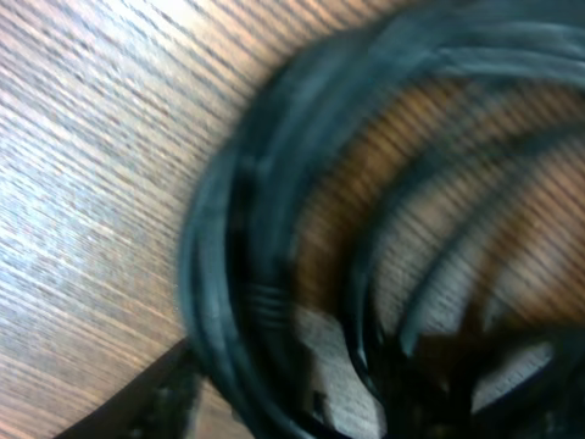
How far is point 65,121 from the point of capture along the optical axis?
3.65 inches

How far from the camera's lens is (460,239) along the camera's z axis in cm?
10.7

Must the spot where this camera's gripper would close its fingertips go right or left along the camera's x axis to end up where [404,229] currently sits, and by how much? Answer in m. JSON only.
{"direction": "right", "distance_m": 0.031}

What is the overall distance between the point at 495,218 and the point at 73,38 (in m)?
0.112

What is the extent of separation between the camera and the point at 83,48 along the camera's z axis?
0.088 m

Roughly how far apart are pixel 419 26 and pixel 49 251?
0.107 metres

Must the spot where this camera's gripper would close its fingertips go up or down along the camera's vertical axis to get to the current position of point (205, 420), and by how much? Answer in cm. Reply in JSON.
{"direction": "down", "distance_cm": 2.9}

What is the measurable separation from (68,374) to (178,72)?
9.2 cm

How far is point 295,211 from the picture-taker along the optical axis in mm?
99

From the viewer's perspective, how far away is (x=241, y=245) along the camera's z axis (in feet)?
0.304

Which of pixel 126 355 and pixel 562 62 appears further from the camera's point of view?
pixel 126 355

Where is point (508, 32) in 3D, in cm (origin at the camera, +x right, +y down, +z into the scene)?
(4.8, -4.1, 8.7)

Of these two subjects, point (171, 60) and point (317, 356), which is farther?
point (317, 356)

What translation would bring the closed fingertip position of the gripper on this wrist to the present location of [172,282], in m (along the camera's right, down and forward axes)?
(-0.031, -0.017, 0.012)

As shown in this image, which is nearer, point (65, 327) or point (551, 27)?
point (551, 27)

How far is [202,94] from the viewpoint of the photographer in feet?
0.303

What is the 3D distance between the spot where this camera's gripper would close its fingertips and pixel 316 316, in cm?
2.0

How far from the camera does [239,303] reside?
9.2 centimetres

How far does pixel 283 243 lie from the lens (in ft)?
0.318

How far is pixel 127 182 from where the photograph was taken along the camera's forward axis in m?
0.098

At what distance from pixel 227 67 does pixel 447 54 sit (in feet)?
0.163

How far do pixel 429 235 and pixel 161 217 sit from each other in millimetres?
71

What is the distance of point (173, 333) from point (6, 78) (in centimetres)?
7.5

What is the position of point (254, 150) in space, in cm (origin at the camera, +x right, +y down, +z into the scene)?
(-0.9, -1.6, 9.1)

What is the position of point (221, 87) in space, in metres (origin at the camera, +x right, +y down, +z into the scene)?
(-0.017, -0.031, 0.092)
